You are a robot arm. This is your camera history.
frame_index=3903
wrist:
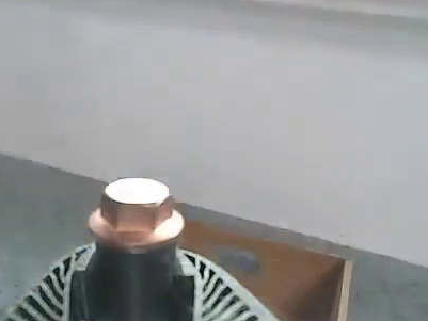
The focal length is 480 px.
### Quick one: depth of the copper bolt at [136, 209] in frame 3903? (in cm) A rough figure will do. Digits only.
11

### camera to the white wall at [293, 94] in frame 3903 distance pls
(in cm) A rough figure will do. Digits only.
45

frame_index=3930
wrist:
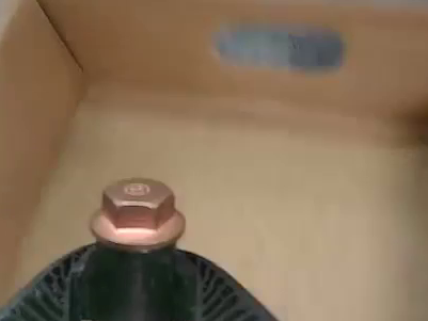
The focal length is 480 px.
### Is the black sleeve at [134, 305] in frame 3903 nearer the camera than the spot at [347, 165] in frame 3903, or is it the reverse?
black sleeve at [134, 305] in frame 3903

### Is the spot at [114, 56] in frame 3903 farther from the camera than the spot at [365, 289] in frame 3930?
Yes

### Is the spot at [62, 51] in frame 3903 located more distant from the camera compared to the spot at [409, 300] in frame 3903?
Yes

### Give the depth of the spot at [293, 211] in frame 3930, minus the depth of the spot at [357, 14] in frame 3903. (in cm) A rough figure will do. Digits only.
-21

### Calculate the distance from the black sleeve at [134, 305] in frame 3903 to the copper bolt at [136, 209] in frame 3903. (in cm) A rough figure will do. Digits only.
2

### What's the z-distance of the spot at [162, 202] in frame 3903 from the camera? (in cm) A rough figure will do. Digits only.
11

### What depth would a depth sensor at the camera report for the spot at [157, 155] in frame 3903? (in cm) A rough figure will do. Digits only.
54

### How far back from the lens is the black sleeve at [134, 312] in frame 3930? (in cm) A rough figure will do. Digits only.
11

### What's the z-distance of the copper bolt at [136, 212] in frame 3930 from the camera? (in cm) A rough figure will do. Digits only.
10

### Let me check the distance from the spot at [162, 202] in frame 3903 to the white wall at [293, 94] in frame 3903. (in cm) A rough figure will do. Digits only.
36

